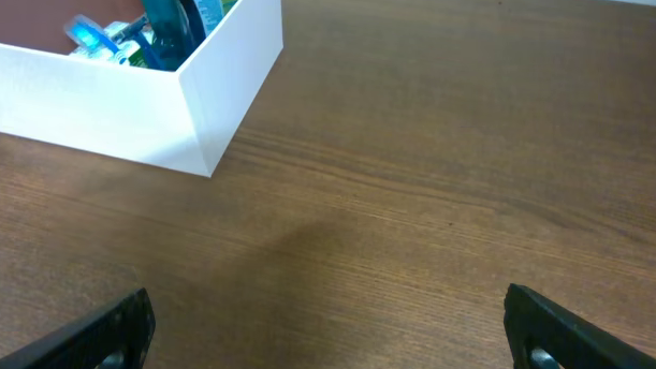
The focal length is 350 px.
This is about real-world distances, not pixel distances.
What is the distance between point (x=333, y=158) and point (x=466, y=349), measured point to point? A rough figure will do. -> 6in
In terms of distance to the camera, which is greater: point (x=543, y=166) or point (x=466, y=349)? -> point (x=543, y=166)
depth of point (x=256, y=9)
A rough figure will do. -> 11in
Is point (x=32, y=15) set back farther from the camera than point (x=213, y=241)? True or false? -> true
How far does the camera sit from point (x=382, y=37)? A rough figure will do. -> 16in
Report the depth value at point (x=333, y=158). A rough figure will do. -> 11in
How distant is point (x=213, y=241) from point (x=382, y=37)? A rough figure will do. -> 12in
